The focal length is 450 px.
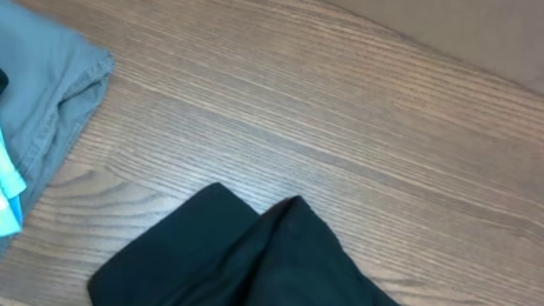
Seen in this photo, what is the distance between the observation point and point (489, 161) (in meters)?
0.52

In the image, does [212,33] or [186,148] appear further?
[212,33]

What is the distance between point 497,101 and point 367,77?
16.6cm

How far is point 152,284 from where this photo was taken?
1.177 feet

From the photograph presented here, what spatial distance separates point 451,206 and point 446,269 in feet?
0.22

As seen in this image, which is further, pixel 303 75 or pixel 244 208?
pixel 303 75

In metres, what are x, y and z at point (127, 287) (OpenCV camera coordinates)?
(-0.119, 0.111, 0.351)

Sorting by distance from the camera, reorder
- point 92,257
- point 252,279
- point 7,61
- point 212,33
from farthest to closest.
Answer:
point 212,33
point 252,279
point 92,257
point 7,61

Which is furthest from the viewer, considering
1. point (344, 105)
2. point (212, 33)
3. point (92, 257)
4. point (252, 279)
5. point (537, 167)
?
point (537, 167)

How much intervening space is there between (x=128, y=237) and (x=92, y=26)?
0.20 meters

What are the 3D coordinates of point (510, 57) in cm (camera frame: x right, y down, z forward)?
(25.1, -10.0, 51.7)

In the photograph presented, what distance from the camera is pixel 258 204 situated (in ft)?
1.38

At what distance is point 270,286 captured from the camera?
0.39 meters

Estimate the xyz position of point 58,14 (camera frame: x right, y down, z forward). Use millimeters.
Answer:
(-197, -128, 400)

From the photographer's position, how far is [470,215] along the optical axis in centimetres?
49.7

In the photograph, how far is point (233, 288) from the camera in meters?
0.38

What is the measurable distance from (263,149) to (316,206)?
74 millimetres

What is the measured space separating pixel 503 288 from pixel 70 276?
43.0 centimetres

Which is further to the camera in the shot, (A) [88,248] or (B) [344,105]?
(B) [344,105]

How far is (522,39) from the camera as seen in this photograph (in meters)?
0.48

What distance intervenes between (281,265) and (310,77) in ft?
0.64

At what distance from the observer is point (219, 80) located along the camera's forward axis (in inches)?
17.25

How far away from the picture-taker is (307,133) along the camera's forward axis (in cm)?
45.6
